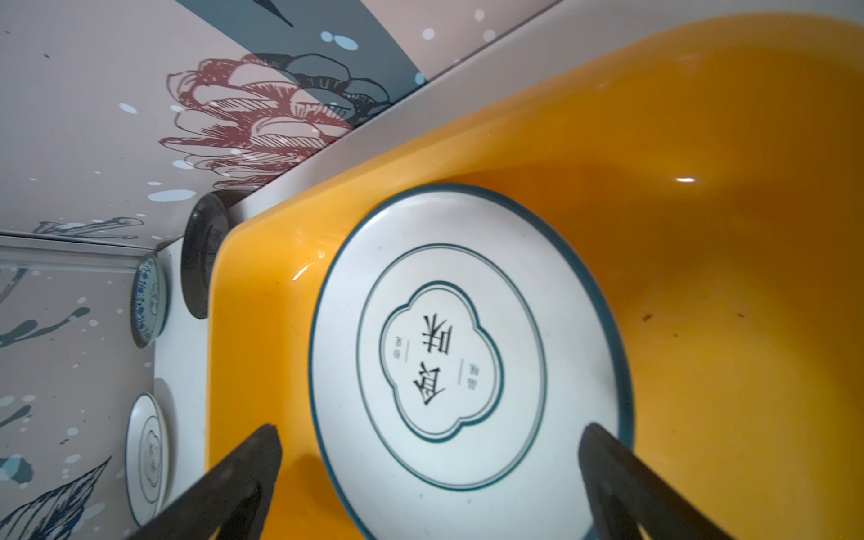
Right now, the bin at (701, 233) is 0.141 metres from the gripper tips.
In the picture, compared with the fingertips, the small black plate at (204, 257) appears higher.
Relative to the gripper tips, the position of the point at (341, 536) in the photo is lower.
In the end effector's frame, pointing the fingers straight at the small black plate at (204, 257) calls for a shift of 0.304 metres left and 0.089 metres down.
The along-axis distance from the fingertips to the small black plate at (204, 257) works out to 0.315 metres.
